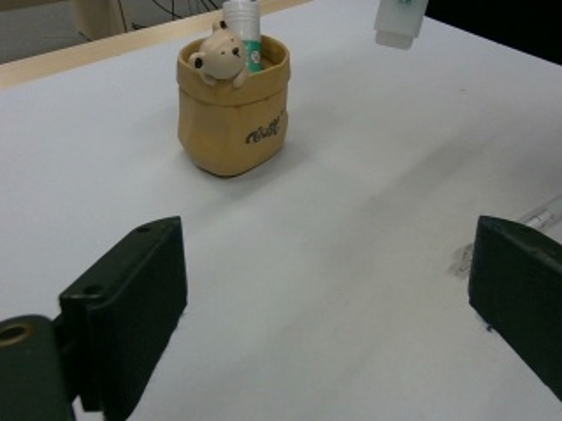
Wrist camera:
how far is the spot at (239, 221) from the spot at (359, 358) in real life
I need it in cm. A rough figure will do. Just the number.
12
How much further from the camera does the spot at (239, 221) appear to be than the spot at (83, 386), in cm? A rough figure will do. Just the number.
19
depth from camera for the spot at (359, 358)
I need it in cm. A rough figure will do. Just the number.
20
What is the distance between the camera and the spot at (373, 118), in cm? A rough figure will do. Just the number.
35
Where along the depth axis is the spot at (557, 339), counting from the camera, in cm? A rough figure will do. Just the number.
7
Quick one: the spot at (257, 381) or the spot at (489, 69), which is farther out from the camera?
spot at (489, 69)
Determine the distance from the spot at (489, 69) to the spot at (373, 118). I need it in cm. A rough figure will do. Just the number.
20
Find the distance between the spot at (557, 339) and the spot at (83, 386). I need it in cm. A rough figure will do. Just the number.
9
